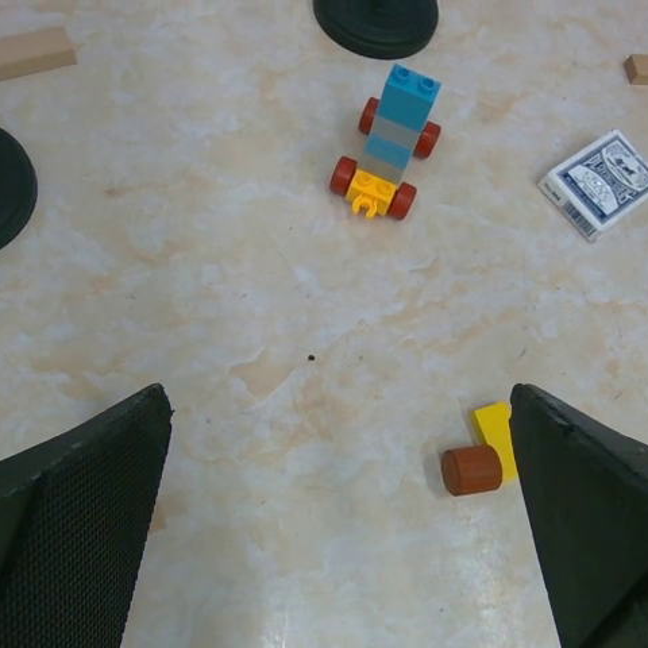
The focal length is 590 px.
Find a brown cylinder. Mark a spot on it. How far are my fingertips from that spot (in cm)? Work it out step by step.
Where the fingertips would meet: at (340, 400), depth ≈ 14.9 cm
Brown cylinder: at (471, 465), depth ≈ 36.3 cm
Forward = object depth - fingertip depth = 36.3 - 14.9 = 21.4 cm
Right of the fingertips ≈ 8.2 cm
Down from the fingertips ≈ 6.9 cm
Straight-line distance = √(forward² + right² + down²) = √(21.4² + 8.2² + 6.9²) = 23.9 cm
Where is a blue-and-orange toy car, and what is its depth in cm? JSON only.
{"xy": [400, 134], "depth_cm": 37.8}
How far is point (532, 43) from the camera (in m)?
0.542
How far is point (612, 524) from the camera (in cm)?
9.4
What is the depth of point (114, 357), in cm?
37.4
